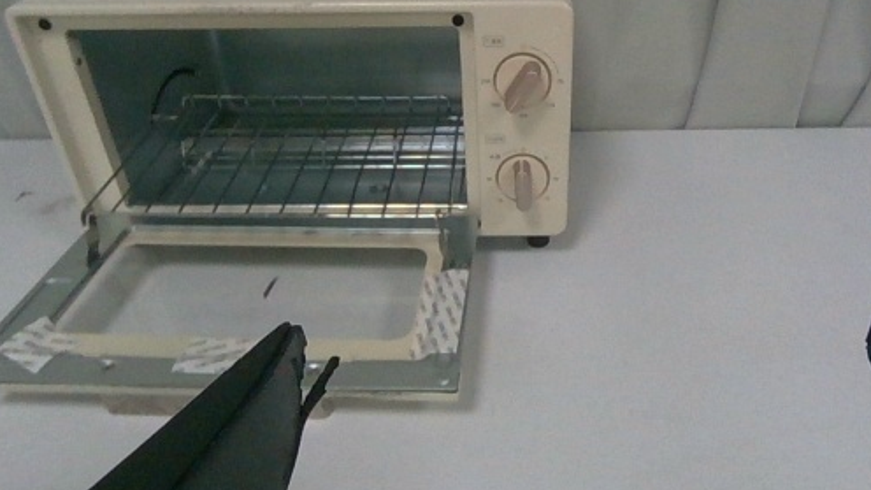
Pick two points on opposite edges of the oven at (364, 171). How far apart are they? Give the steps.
Real size ≈ 33.2 cm
Edge pixels: (70, 174), (567, 169)
Size in the image = √((567 − 70)² + (174 − 169)²) = 497 px
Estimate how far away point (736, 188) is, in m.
0.65
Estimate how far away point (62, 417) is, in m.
0.40
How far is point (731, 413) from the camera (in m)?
0.41
